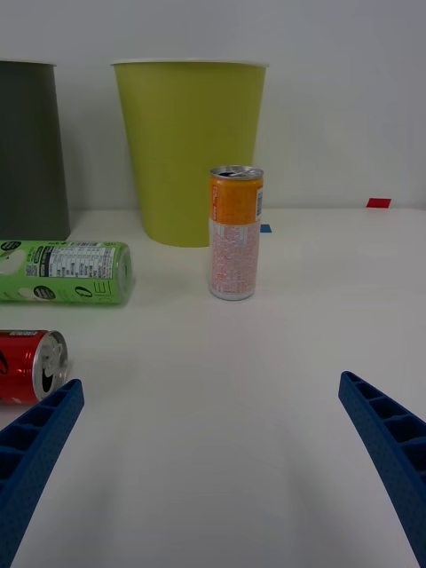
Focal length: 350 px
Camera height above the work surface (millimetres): 210
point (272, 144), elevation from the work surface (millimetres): 115
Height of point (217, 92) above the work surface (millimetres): 199
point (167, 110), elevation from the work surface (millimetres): 180
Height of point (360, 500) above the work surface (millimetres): 0
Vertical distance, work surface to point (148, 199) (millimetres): 65
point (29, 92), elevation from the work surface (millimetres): 198
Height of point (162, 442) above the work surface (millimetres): 0
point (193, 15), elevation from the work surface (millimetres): 294
